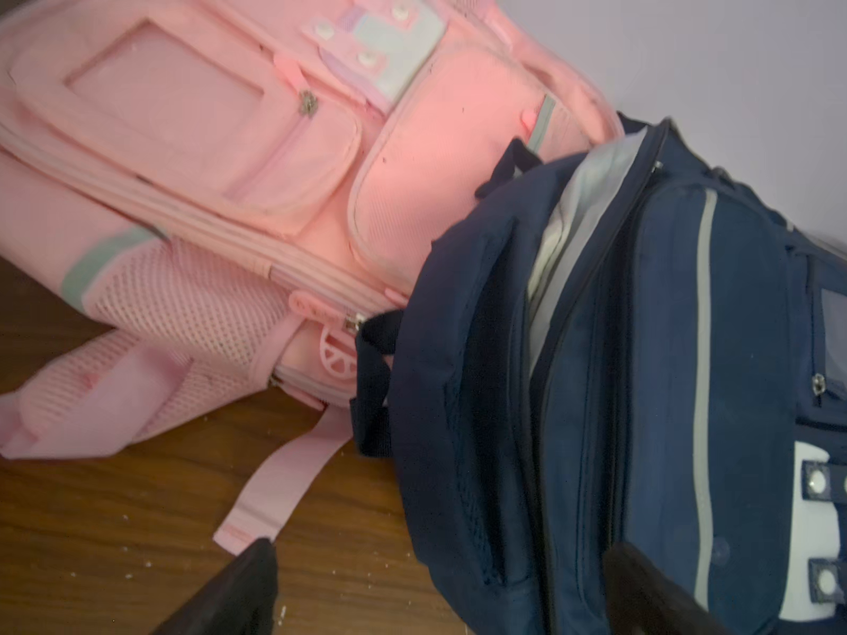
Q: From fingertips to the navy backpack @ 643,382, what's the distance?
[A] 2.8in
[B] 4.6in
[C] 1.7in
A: B
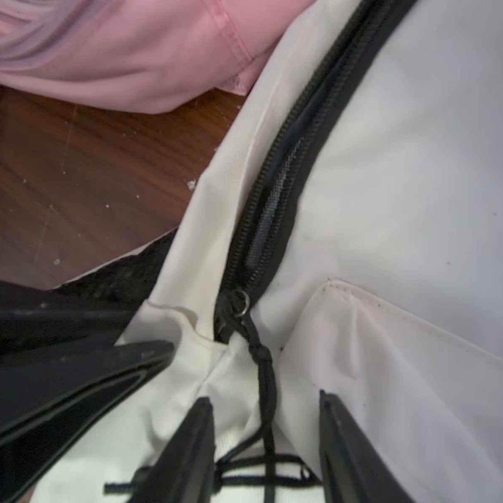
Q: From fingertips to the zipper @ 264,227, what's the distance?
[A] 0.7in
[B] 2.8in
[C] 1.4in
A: B
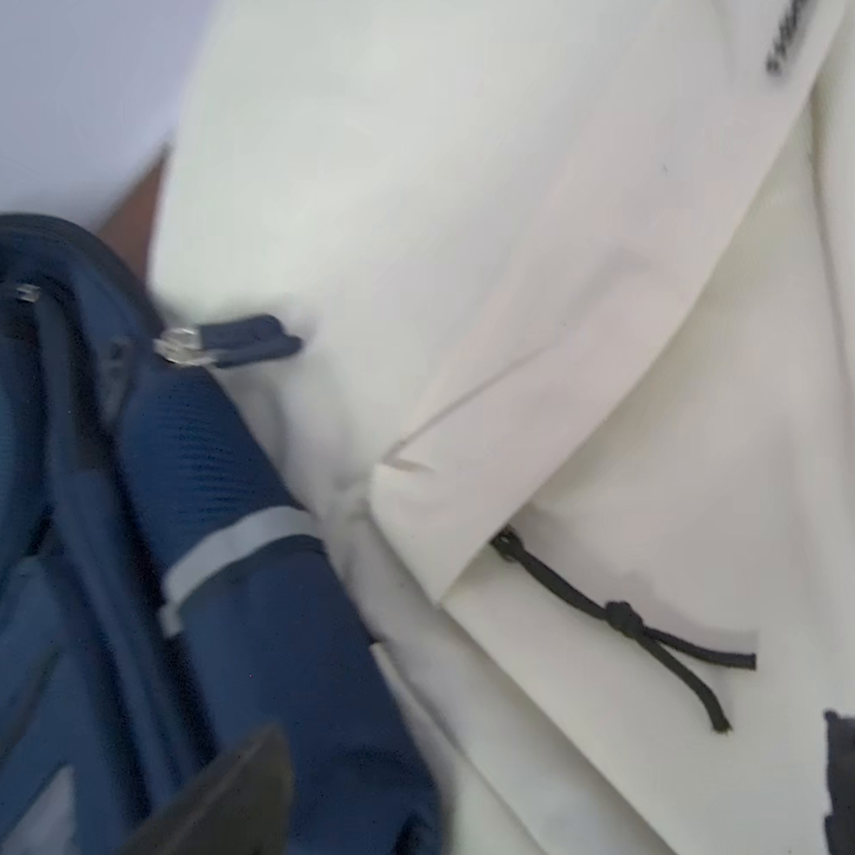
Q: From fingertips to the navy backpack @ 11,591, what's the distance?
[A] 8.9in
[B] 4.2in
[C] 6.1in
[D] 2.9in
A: A
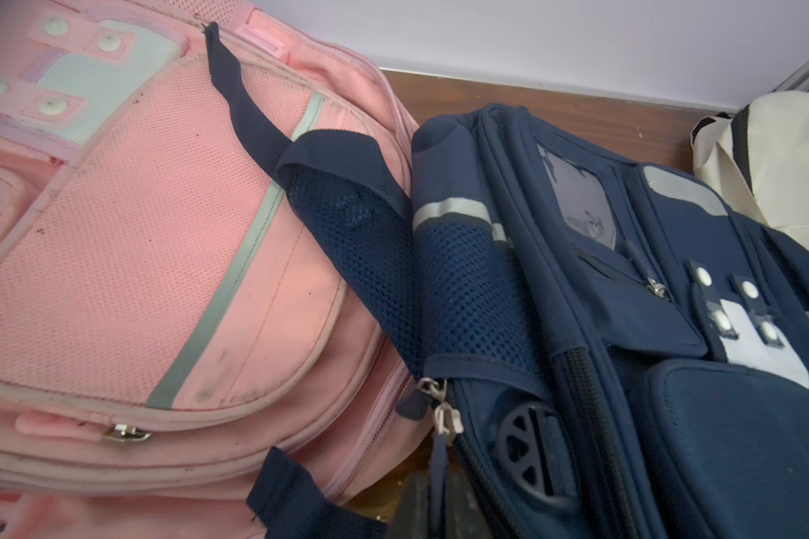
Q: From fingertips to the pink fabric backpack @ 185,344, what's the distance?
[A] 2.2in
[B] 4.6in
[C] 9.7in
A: B
